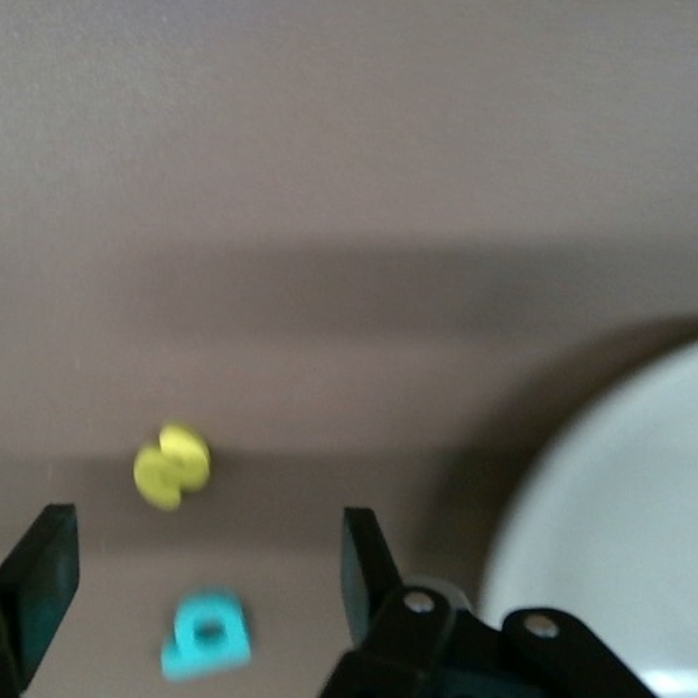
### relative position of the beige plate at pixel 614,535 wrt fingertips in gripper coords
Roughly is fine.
Using the gripper's own axes, the move from the fingertips to the beige plate at pixel 614,535 is 13 centimeters right, 2 centimeters down and 4 centimeters forward.

